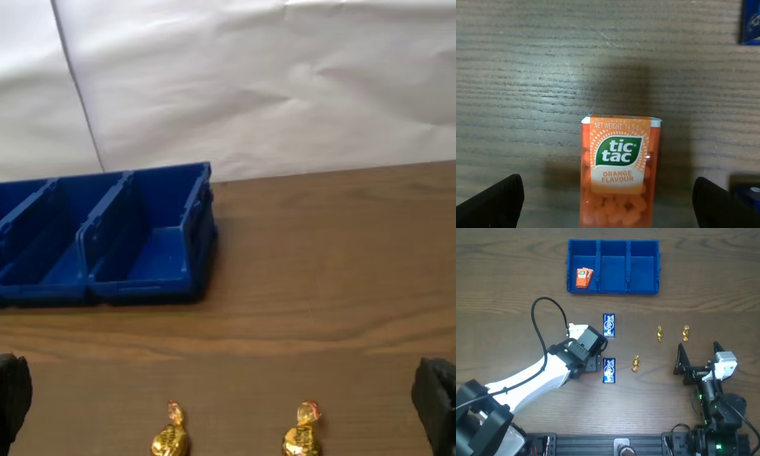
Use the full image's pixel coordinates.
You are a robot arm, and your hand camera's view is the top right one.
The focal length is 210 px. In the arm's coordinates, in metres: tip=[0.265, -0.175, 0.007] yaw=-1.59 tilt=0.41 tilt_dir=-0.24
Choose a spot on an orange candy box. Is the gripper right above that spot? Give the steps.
Orange candy box: at (617, 173)
Going straight down, the gripper lands at: (604, 190)
Gap right in the image ≈ 0.005 m
Gap up in the image ≈ 0.010 m
Image right, in the arm's axes = (cos(yaw), sin(yaw)) = (cos(-1.59), sin(-1.59)) = (-0.019, -1.000)
Image up, in the arm's axes = (-sin(yaw), cos(yaw)) = (1.000, -0.019)
Move = gap right × image right + gap up × image up = 0.005 × (-0.019, -1.000) + 0.010 × (1.000, -0.019) = (0.010, -0.005) m
Target = tip + move = (0.265, -0.175) + (0.010, -0.005) = (0.275, -0.180) m
Distance to move = √(0.010² + (-0.005)²) = 0.011 m
Lined up (within 0.02 m)? 0.011 < 0.02, so yes
